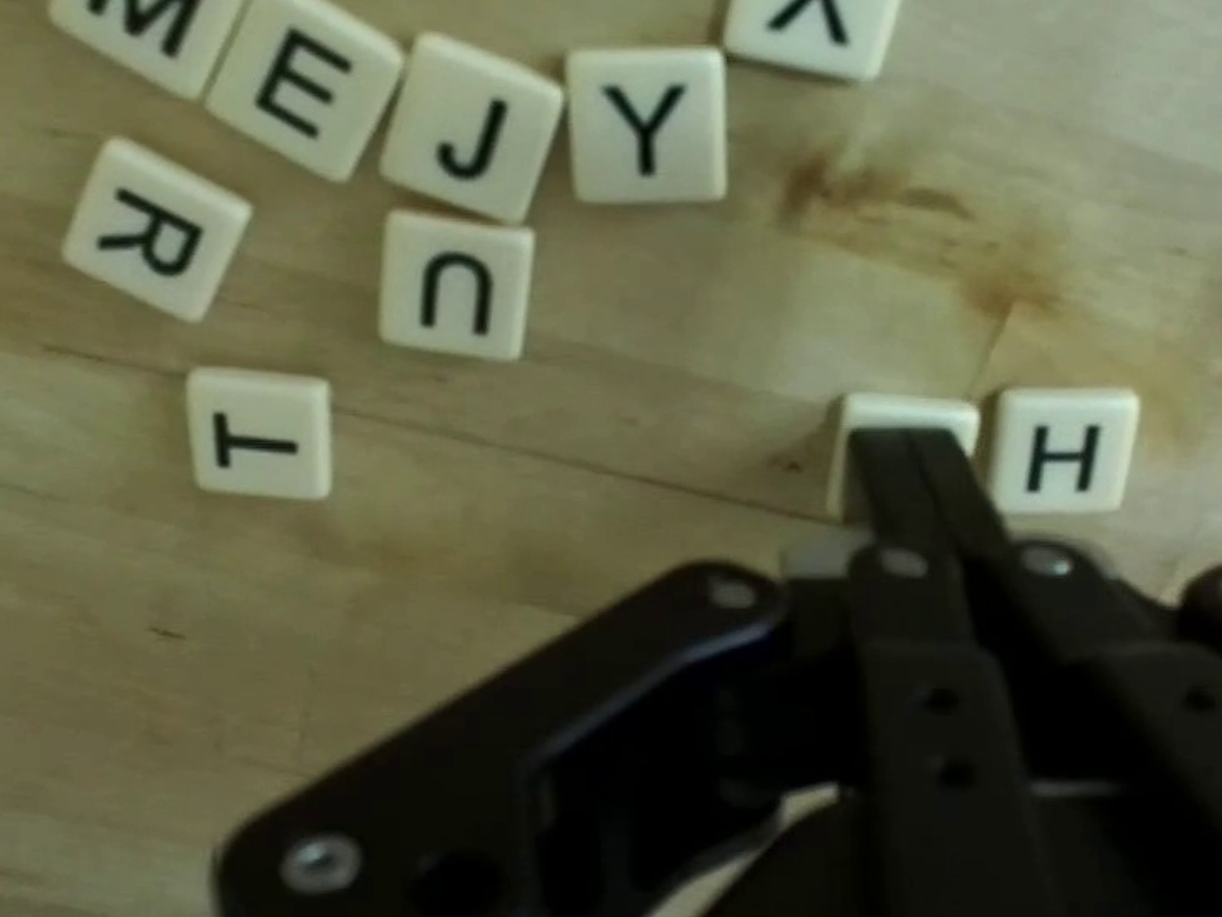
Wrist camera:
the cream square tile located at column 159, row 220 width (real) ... 0.019 m.
